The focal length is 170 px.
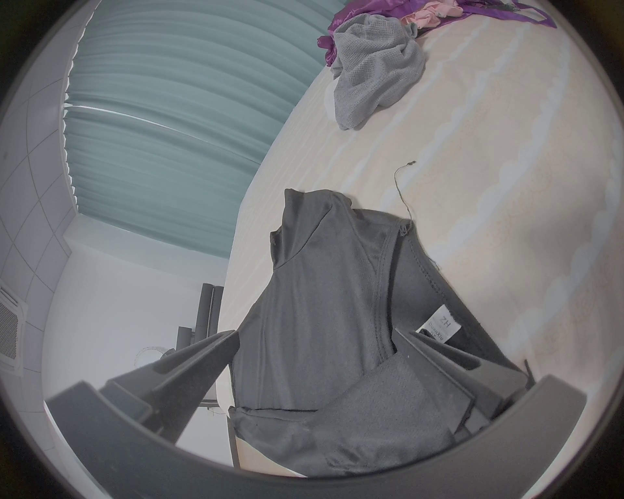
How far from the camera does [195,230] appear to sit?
1.860 metres

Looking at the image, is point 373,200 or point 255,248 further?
point 255,248

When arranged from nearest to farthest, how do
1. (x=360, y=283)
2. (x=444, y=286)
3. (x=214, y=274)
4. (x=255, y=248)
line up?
(x=444, y=286) < (x=360, y=283) < (x=255, y=248) < (x=214, y=274)

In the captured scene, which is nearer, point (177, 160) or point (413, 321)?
point (413, 321)

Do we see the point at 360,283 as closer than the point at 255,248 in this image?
Yes

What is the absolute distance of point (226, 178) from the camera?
55.51 inches

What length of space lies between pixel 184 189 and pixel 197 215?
363 mm

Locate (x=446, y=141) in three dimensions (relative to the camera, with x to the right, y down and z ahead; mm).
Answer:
(127, -102, 114)

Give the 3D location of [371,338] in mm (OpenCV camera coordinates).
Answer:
(52, 77, 130)

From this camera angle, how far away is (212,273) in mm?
2214

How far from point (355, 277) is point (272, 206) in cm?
40.6

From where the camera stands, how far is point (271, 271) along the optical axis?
1.188ft

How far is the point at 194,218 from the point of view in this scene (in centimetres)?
172.3

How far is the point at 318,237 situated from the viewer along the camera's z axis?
0.242 m

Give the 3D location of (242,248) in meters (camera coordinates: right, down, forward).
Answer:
(-0.318, -0.007, 0.739)

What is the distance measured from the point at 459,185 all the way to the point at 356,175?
5.26 inches

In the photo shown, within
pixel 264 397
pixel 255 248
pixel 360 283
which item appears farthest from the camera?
pixel 255 248

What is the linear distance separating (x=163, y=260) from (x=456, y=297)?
2.735m

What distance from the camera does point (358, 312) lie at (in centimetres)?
15.1

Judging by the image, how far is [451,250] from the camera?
101 mm

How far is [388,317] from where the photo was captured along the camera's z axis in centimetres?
12.6

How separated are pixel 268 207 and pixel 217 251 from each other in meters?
2.134

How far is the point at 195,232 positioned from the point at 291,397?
2.294m
